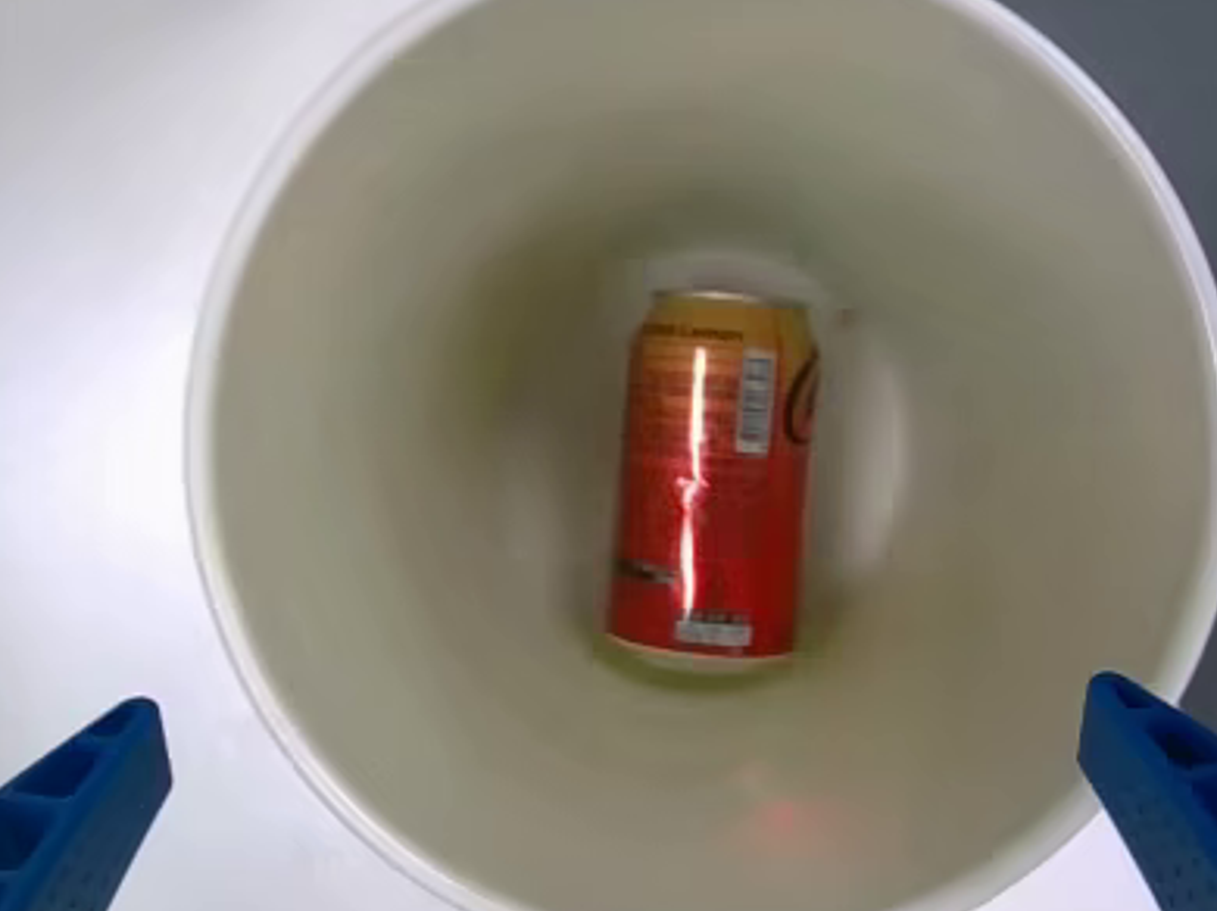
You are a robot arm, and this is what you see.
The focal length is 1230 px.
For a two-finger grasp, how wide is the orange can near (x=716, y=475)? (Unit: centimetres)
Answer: My estimate is 6.0 cm.
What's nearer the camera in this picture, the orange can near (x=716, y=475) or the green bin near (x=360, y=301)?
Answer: Closer: the green bin
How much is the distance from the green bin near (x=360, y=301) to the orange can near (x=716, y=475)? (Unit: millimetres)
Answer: roughly 131 mm
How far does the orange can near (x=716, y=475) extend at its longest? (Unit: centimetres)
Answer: About 11.6 cm, I think.
